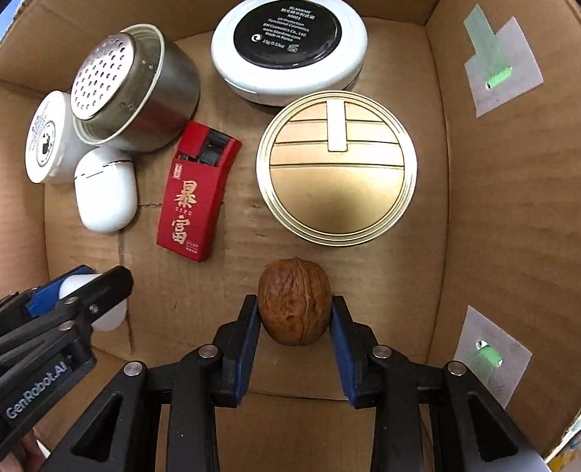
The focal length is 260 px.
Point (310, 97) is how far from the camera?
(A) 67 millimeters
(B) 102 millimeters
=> B
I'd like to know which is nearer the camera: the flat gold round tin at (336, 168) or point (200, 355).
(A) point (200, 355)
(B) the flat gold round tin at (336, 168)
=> A
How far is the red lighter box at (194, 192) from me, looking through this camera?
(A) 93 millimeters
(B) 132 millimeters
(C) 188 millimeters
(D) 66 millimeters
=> B
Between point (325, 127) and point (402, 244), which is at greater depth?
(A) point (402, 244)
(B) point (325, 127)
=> A
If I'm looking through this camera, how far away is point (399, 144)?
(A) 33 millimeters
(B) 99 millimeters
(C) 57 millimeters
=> B
